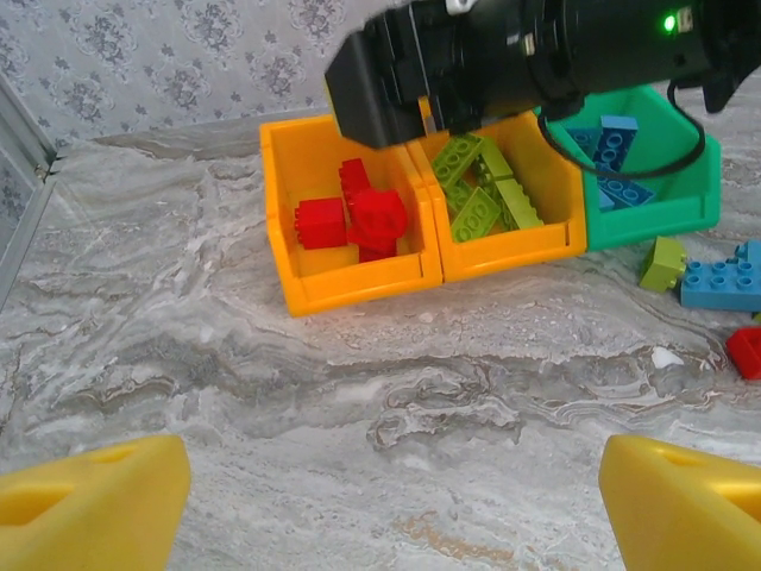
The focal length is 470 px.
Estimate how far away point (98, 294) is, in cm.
40.6
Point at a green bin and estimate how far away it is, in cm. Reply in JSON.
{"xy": [685, 205], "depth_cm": 38.1}
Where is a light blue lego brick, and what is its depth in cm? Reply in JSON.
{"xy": [719, 286], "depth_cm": 34.5}
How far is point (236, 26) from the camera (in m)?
0.516
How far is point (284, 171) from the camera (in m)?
0.449
